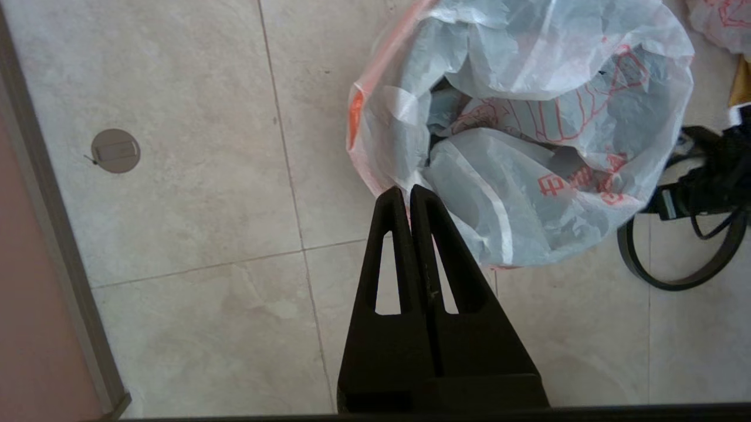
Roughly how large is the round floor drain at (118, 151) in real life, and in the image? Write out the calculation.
Physical size: about 6.3 cm
Opposite edges: (91, 151), (140, 151)
Size in pixels = 140 - 91 = 49 px
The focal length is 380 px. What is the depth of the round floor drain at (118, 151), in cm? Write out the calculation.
Depth = focal length * physical size / size in pixels = 380 * 6.3 / 49 = 48.9 cm
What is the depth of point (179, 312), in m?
0.570
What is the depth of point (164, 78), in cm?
51.4
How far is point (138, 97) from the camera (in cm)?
51.2
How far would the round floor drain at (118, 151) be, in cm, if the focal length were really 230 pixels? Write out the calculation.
Depth = focal length * physical size / size in pixels = 230 * 6.3 / 49 = 29.6 cm
